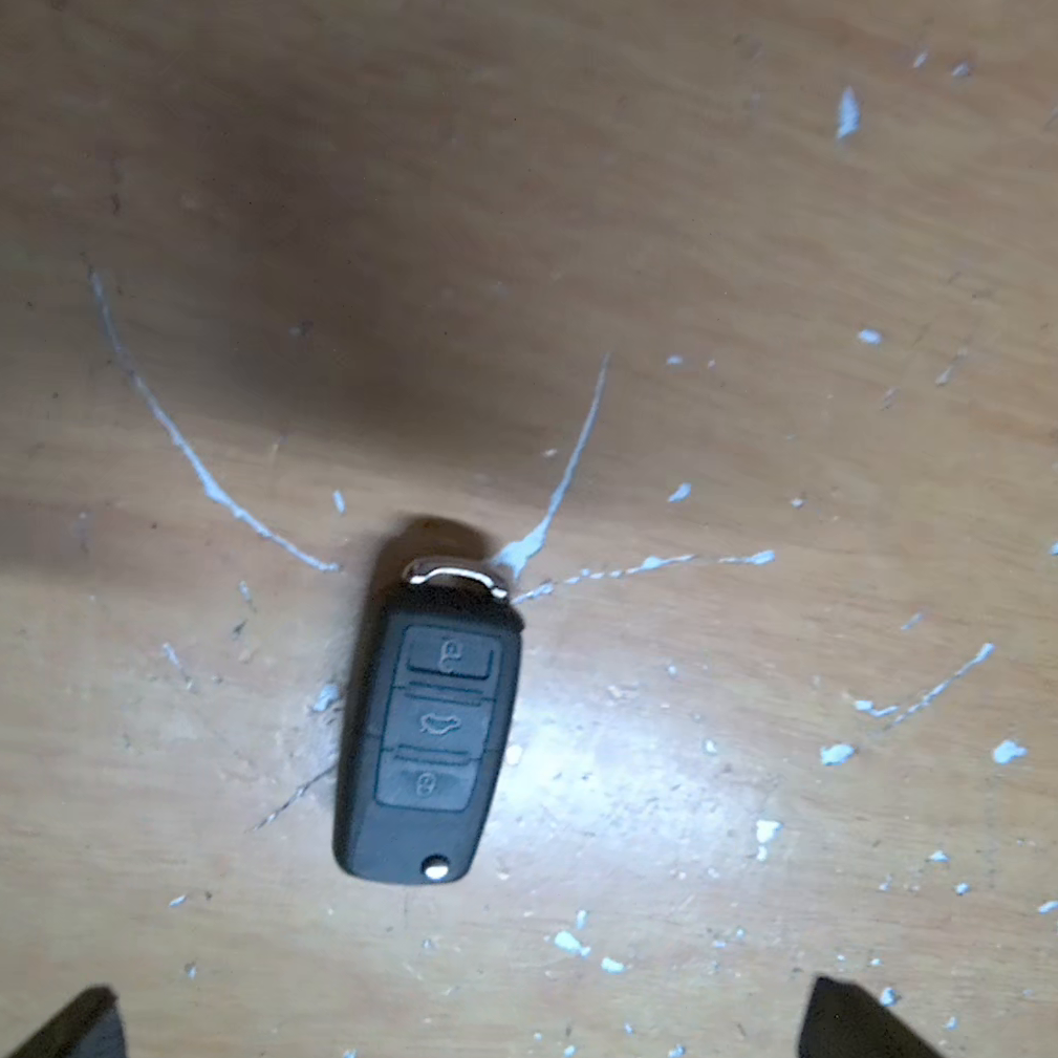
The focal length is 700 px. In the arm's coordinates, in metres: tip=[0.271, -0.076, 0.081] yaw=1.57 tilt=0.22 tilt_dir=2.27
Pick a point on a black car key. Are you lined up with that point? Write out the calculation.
Black car key: at (434, 688)
Spot straight below the gripper: (410, 785)
Offset right in the picture ≈ 0.005 m
Offset up in the picture ≈ 0.020 m
Picture right, in the arm's axes = (cos(yaw), sin(yaw)) = (cos(1.57), sin(1.57)) = (0.001, 1.000)
Picture up, in the arm's axes = (-sin(yaw), cos(yaw)) = (-1.000, 0.001)
Move = offset right · picture right + offset up · picture up = 0.005 · (0.001, 1.000) + 0.020 · (-1.000, 0.001) = (-0.020, 0.005) m
Goal = tip + move = (0.271, -0.076) + (-0.020, 0.005) = (0.251, -0.071) m
Length of the move = √((-0.020)² + 0.005²) = 0.021 m
Lined up (within 0.02 m)? 0.021 ≥ 0.02, so no
